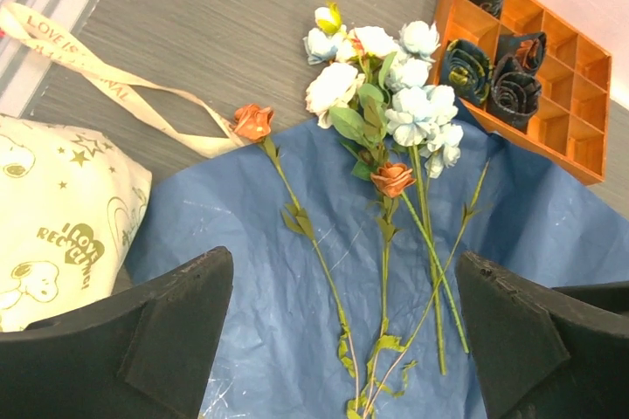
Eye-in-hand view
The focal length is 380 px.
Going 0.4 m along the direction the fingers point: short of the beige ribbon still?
no
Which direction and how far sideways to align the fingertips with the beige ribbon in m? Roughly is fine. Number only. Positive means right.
-0.32
